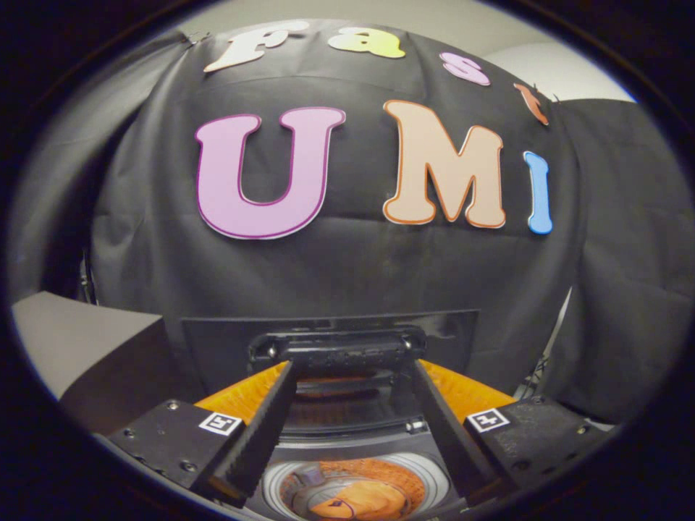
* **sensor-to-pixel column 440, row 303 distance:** 466 mm
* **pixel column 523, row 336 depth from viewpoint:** 534 mm
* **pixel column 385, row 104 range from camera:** 381 mm
